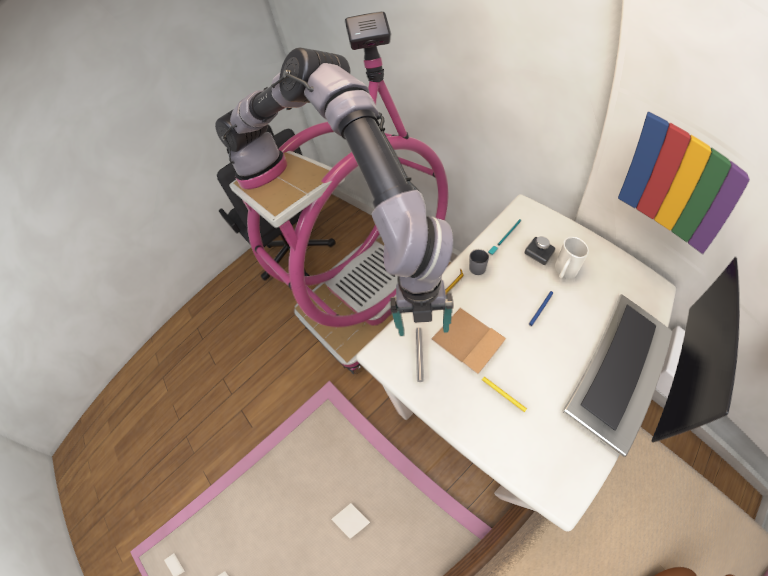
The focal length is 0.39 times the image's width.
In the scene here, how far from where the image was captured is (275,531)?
1033mm

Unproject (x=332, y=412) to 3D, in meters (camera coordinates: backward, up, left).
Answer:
(-1.379, -0.618, 0.256)

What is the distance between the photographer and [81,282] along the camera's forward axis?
1.252 metres

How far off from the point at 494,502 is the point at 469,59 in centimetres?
180.0

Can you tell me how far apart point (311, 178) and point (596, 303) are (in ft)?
2.971

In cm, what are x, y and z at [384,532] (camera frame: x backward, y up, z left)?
(-100.3, -107.3, -0.2)

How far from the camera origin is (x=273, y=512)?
109.4 centimetres

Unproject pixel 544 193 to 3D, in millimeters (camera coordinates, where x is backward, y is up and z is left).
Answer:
(-1030, 376, -639)

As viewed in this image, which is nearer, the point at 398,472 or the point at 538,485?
the point at 538,485

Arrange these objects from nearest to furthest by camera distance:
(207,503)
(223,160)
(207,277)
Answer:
1. (207,503)
2. (223,160)
3. (207,277)

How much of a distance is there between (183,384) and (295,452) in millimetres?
959

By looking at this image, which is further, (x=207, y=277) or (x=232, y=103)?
(x=207, y=277)

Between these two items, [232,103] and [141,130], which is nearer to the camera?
[141,130]

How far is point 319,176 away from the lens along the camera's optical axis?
0.813 meters

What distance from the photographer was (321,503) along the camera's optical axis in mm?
1113

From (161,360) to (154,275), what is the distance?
625 mm

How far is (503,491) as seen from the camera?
3.045ft

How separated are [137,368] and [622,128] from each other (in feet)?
9.982

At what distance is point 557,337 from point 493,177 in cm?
79.1

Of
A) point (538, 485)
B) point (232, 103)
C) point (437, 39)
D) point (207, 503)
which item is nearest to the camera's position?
point (538, 485)

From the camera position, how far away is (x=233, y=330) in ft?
5.853

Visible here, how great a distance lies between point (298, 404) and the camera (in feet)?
4.727

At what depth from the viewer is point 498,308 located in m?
0.758
